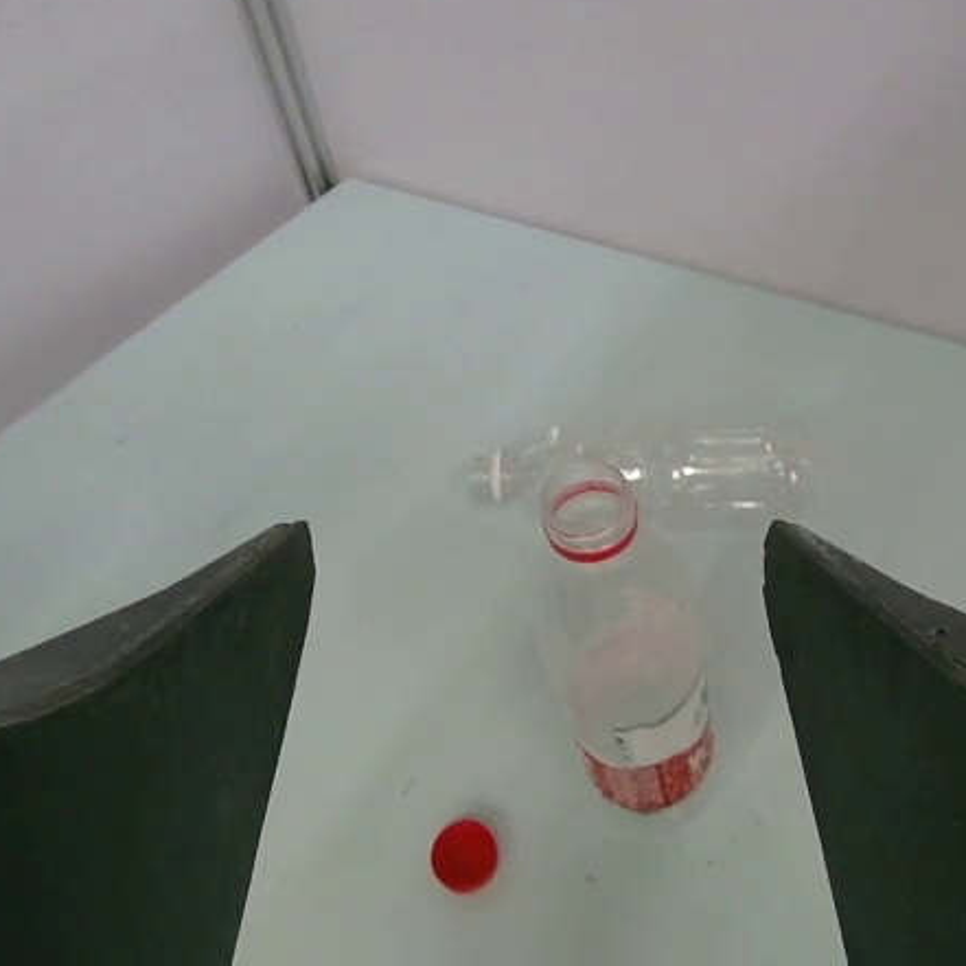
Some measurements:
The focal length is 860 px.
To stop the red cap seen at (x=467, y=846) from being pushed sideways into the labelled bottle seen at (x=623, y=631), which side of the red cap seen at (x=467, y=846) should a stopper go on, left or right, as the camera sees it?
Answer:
Right.
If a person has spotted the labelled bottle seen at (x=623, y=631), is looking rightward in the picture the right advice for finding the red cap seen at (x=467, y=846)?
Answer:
No.
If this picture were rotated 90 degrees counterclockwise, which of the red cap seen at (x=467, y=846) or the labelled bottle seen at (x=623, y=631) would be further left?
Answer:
The labelled bottle.
